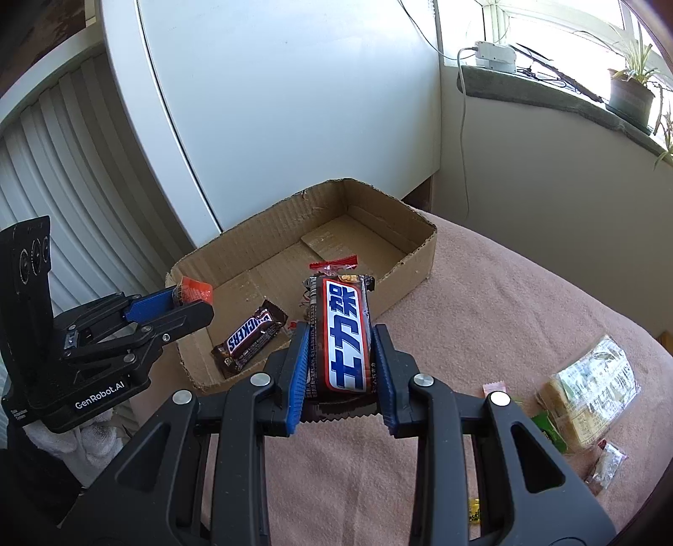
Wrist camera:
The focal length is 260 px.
Which lies at a shorter distance from the camera: point (213, 74) or point (456, 206)?
Point (213, 74) sits closer.
Which lies at a shorter distance from the camera: point (121, 320) or point (426, 292)?
Point (121, 320) sits closer.
What's the camera depth reading for point (227, 189)? In inches, please.
Maybe 11.4 in.
is the camera less than 18 in away from point (323, 254)
yes
Estimate the camera's range to point (249, 132). In inches, please.
The camera is 10.8 in from point (249, 132).
Please determine how far apart point (227, 189) and point (249, 132) are. In inches, please.
3.0 in
